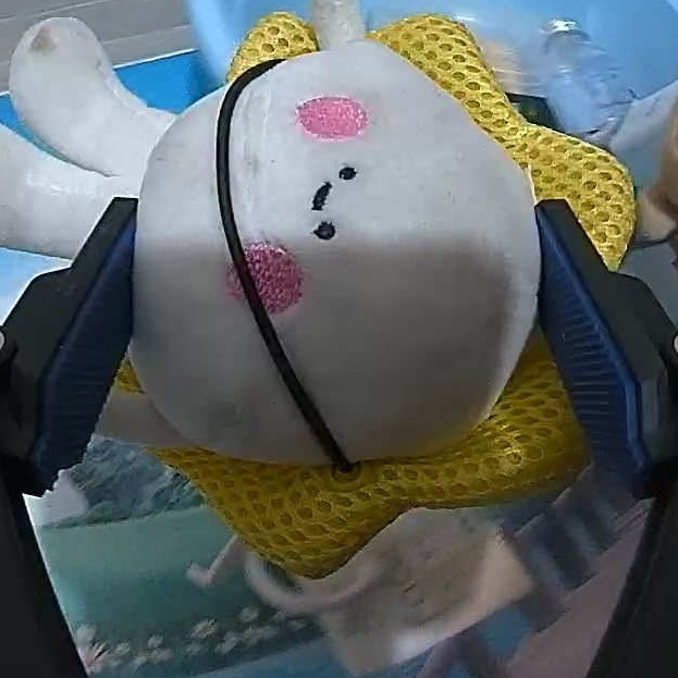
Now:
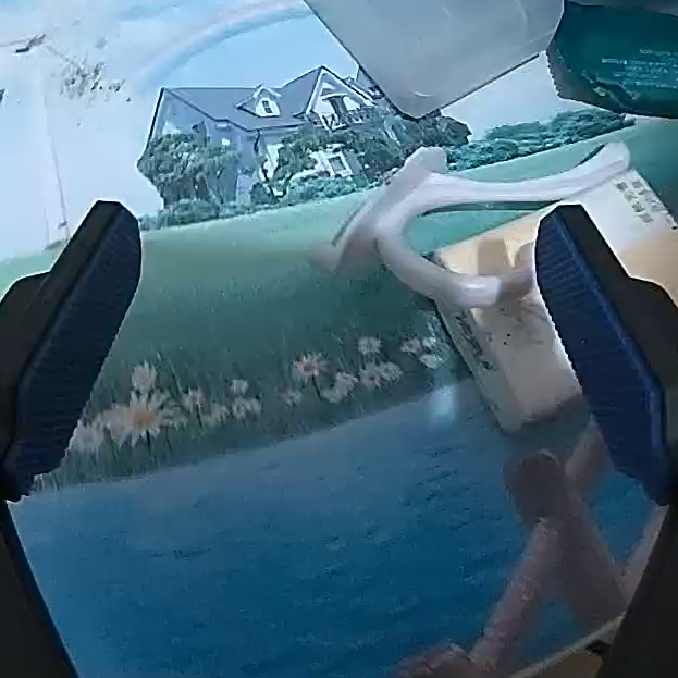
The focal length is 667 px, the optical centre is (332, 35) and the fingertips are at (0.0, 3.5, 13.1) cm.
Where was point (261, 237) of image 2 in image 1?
[161, 537]
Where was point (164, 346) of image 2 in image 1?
[98, 613]
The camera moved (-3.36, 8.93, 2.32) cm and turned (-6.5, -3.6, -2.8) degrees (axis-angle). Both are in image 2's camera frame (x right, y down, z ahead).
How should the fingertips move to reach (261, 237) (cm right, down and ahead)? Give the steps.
Same point in image 1: (161, 537)
Lens distortion: too large to triangulate
Depth: about 16.7 cm
Right of the camera: about -1.8 cm
Down from the camera: about 5.3 cm
From the fingertips = (right, down, depth) - fingertips = (-1.8, 5.3, 16.7) - (0.0, 3.5, 13.1) = (-1.8, 1.8, 3.6) cm
Is that point where the fingertips would close? no
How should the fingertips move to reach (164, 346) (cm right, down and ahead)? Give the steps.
Same point in image 1: (98, 613)
Lens distortion: too large to triangulate
Depth: about 14.4 cm
Right of the camera: about -4.0 cm
Down from the camera: about 7.5 cm
From the fingertips = (right, down, depth) - fingertips = (-4.0, 7.5, 14.4) - (0.0, 3.5, 13.1) = (-4.0, 4.0, 1.3) cm
Is that point where the fingertips would close? no
